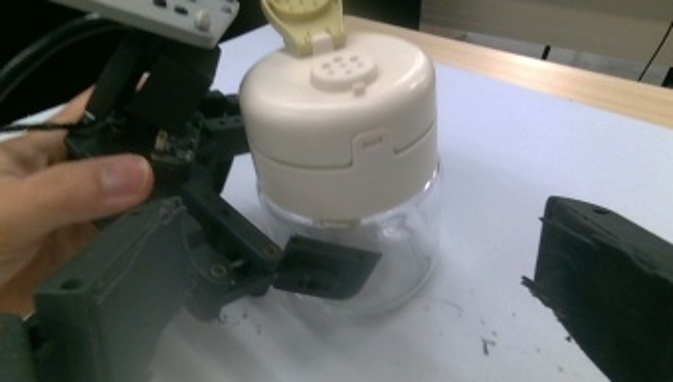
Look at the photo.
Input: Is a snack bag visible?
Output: No
Input: Please report the distance between the lens and the surface at (270, 295).
Output: 0.229 m
Input: Please identify which of the surface at (620, 365) and the surface at (361, 107) is nearest the camera.
Output: The surface at (620, 365)
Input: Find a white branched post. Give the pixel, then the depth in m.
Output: I don't see a white branched post.
Input: Depth to the white shaker lid, please.
Output: 0.142 m
